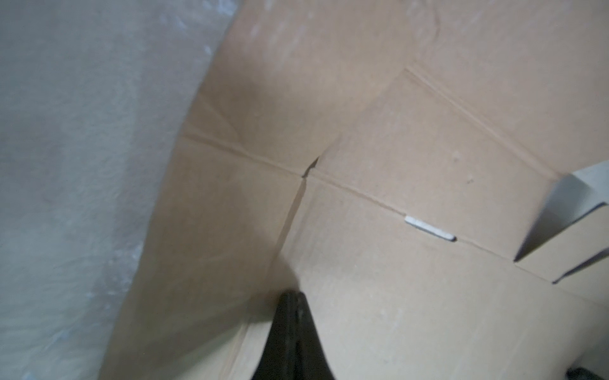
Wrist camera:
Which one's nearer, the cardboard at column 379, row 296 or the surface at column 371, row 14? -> Closer: the surface at column 371, row 14
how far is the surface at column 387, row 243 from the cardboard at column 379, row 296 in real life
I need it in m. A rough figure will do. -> approx 0.03m
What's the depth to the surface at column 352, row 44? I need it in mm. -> It's 71mm away.
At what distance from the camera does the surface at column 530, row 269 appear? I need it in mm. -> Close to 130mm.
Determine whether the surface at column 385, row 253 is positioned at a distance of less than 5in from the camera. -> yep
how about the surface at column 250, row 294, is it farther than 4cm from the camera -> yep
